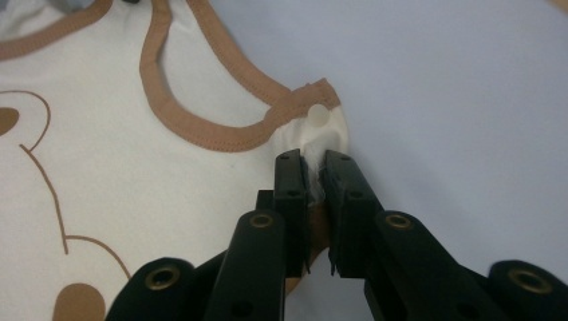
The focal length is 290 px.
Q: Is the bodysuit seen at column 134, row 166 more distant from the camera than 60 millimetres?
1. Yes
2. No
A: 1
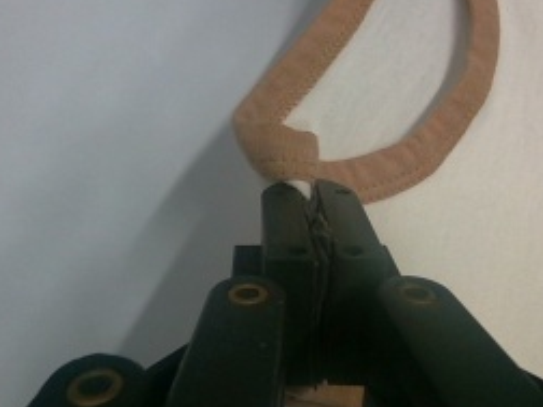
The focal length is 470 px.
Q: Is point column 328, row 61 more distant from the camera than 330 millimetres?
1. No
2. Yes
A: 1
